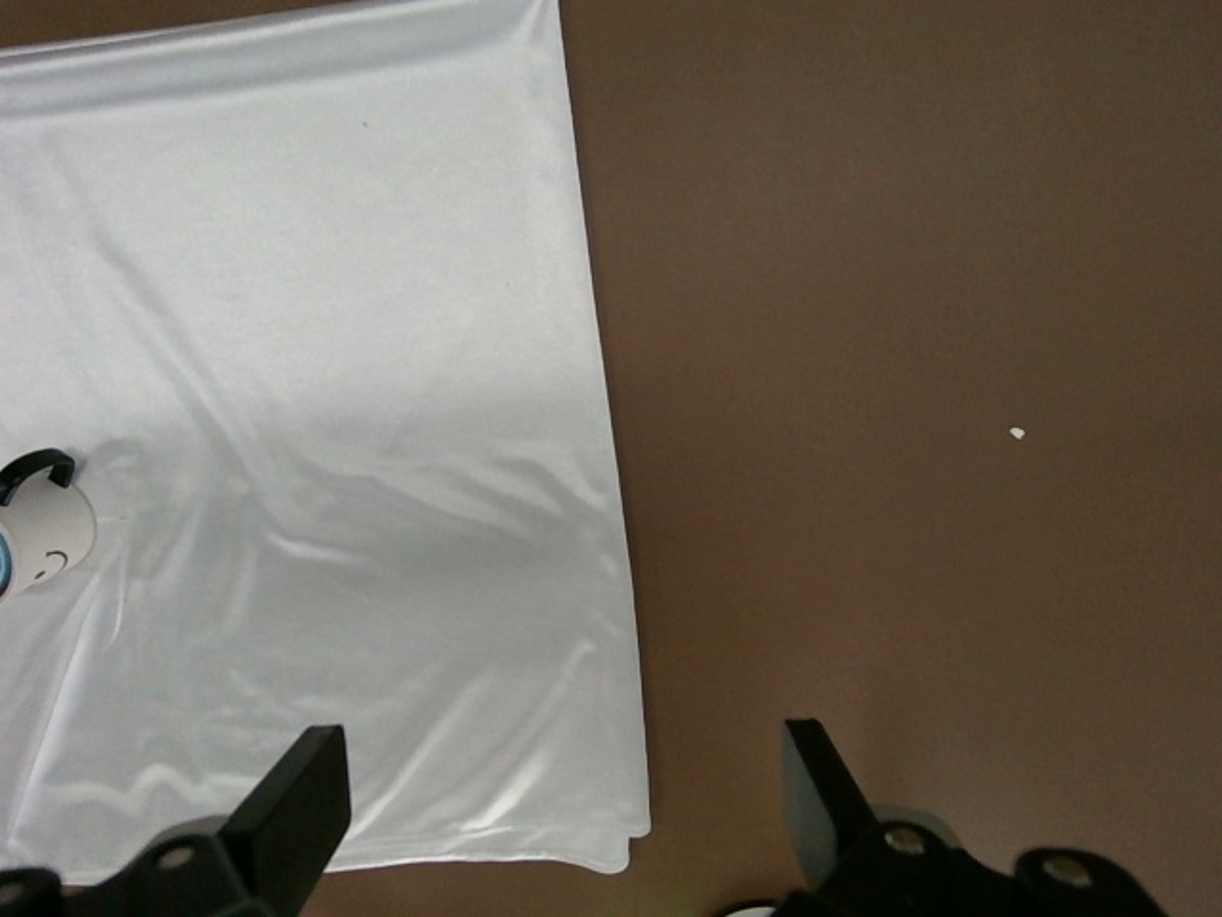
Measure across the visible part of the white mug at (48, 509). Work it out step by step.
Real size: about 10.1 cm
Edges: (48, 449), (48, 579)
Apparent size = 579 - 449 = 130 px
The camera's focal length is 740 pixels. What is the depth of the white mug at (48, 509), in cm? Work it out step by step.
Distance from the camera = focal length * real size / apparent size = 740 * 10.1 / 130 = 57.5 cm
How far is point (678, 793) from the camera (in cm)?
63.9
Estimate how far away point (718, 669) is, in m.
0.608
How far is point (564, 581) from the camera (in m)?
0.598
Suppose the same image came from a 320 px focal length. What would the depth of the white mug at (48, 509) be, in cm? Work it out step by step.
Distance from the camera = focal length * real size / apparent size = 320 * 10.1 / 130 = 24.9 cm
